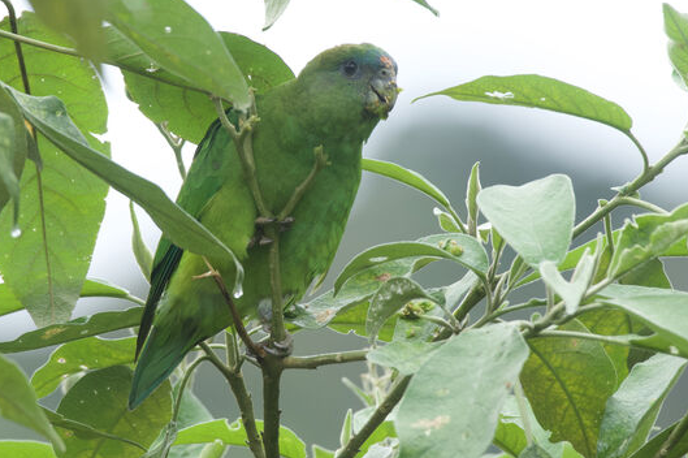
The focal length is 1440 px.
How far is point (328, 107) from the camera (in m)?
0.589
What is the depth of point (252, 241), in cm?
56.0
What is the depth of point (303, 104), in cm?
58.8
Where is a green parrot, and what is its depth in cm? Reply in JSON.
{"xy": [233, 211], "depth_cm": 55.5}
